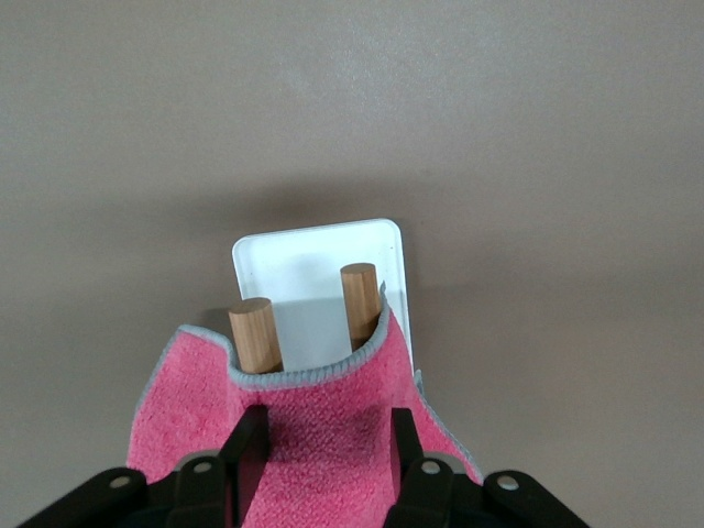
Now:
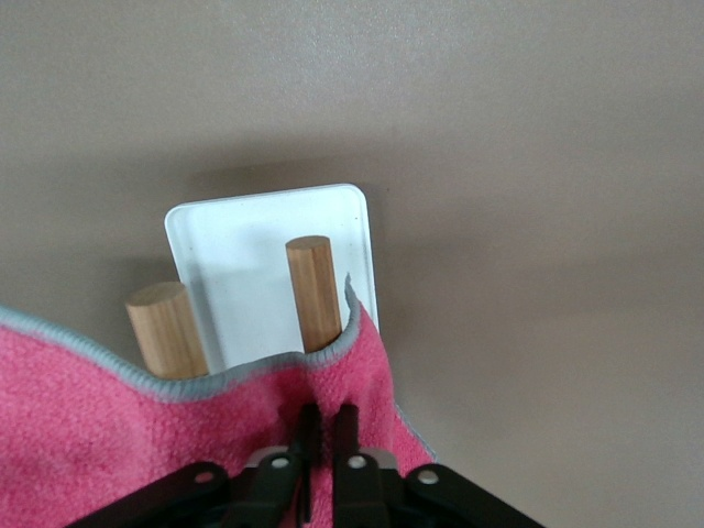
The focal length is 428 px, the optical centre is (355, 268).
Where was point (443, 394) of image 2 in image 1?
[471, 408]
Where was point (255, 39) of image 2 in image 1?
[314, 101]
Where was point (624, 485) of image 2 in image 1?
[650, 508]
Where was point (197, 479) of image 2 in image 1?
on the gripper
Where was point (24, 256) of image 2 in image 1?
[116, 277]
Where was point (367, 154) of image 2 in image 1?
[405, 193]
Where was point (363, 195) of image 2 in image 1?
[398, 228]
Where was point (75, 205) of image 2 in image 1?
[160, 234]
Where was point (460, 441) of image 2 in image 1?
[487, 455]
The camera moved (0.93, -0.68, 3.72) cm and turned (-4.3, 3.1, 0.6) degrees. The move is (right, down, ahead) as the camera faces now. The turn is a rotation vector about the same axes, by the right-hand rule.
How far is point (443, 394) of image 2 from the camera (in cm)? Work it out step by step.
In image 1: (471, 408)
Lens distortion: small
Corrected for the turn = (471, 408) rotated by (4.3, -3.1, -0.6) degrees = (446, 371)
Shift in y = 371 − 394 = -23 px
Pixels from centre = 371 − 268 = 103 px
Depth = (focal length × move down − pixels from centre × move ahead) / shift = (428 × (-0.68) − 103 × 3.72) / (-23) = (-291.04 − 383.16) / (-23) = -674.2 / (-23) = 29.3 cm
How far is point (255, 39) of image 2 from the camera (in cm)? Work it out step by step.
In image 1: (314, 101)
Lens distortion: small
Corrected for the turn = (314, 101) rotated by (4.3, -3.1, -0.6) degrees = (287, 62)
Shift in x = 287 − 255 = 32 px
Pixels from centre = 287 − 355 = -68 px
Depth = (focal length × move right − pixels from centre × move ahead) / shift = (428 × 0.93 − (-68) × 3.72) / 32 = (398.04 − (-252.96)) / 32 = 651 / 32 = 20.3 cm
